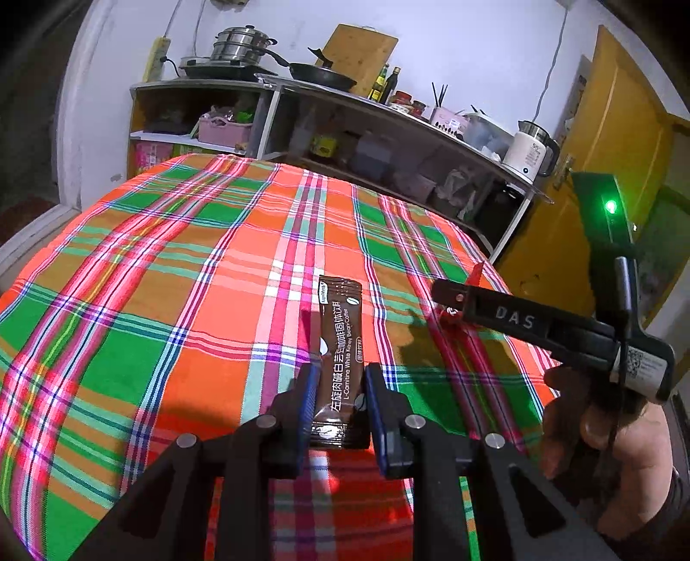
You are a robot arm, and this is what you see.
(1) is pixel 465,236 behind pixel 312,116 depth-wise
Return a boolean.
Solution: false
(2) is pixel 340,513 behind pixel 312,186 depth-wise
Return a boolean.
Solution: false
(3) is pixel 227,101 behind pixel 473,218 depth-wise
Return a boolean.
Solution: false
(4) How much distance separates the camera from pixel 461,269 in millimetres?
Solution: 349 mm
